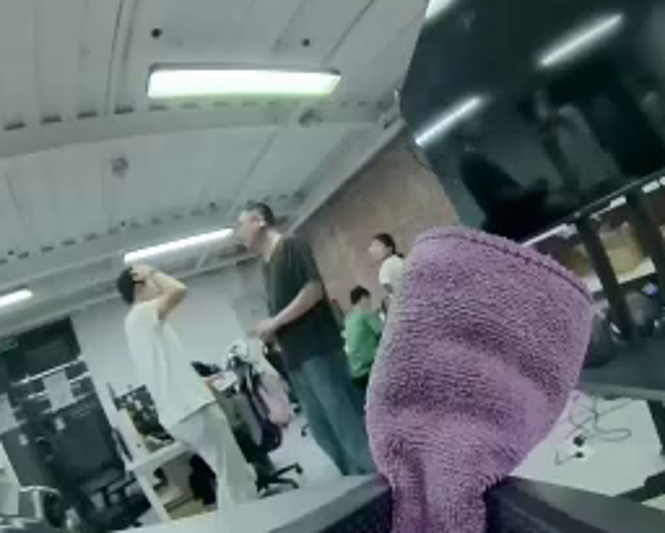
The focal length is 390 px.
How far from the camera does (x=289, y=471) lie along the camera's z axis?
10.904 ft

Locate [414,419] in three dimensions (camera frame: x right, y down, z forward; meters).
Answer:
(0.020, 0.039, 0.095)

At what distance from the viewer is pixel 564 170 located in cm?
77.9

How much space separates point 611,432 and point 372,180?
11.523 feet

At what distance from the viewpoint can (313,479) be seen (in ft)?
9.716

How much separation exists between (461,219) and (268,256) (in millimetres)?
1016

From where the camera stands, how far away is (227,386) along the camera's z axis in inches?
119.67

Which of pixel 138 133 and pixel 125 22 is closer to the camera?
pixel 125 22

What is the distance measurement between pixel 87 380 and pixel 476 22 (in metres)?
5.714

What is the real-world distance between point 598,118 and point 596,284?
1.796 metres

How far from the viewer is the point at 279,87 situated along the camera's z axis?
8.084 feet

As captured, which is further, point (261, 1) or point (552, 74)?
point (261, 1)

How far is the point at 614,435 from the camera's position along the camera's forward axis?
1413mm

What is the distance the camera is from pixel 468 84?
0.977 metres

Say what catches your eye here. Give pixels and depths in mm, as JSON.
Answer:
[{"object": "purple microfibre cloth", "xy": [471, 367], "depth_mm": 94}]

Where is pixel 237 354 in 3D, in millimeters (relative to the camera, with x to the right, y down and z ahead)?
(-745, 673, 3084)

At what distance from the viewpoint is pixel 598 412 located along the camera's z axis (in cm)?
169.0

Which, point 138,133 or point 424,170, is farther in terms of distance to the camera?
point 424,170
